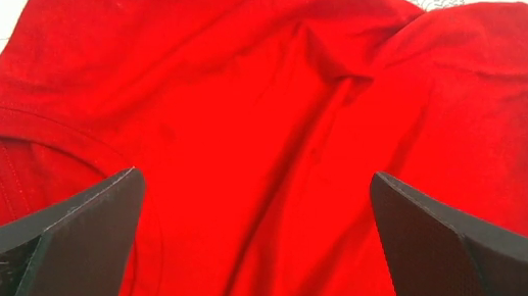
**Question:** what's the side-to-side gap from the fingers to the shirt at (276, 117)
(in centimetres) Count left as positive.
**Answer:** -1.5

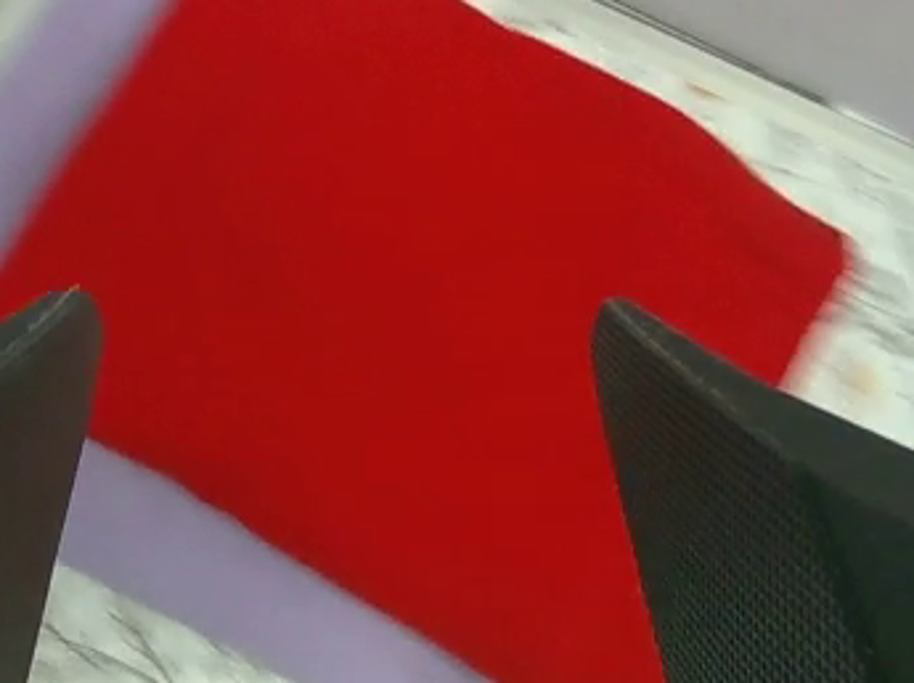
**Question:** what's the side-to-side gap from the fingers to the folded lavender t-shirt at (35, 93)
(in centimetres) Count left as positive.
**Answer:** 10.9

